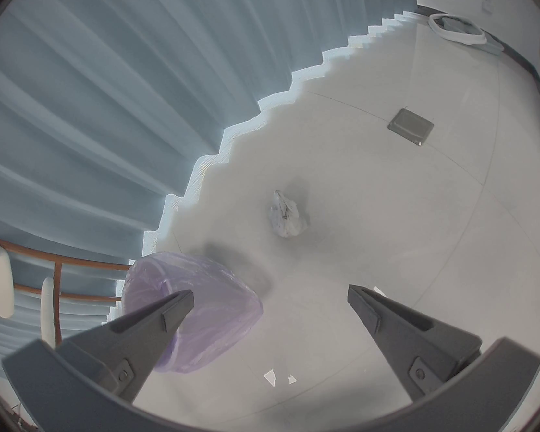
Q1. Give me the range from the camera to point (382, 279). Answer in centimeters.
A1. I'd estimate 31.8 centimetres.

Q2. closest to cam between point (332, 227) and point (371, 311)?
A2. Point (371, 311) is closer to the camera.

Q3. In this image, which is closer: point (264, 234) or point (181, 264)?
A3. Point (181, 264), it seems.

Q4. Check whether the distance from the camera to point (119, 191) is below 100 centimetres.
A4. Yes

